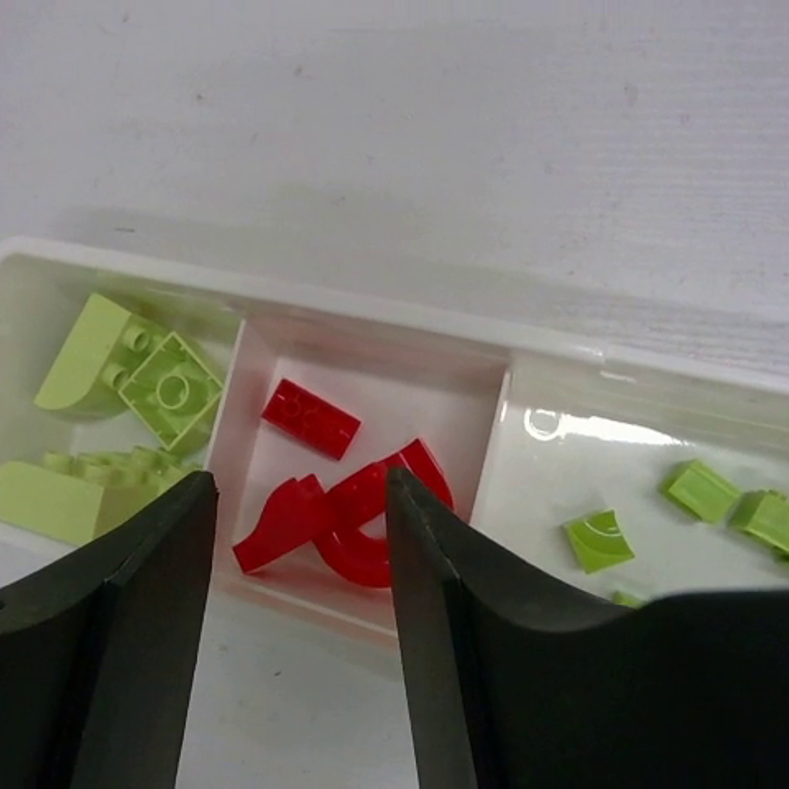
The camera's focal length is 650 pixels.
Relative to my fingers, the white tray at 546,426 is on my right.
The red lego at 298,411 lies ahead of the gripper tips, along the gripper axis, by 6.1 centimetres.
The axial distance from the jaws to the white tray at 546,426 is 5.3 centimetres.
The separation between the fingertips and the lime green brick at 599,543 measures 11.4 centimetres.
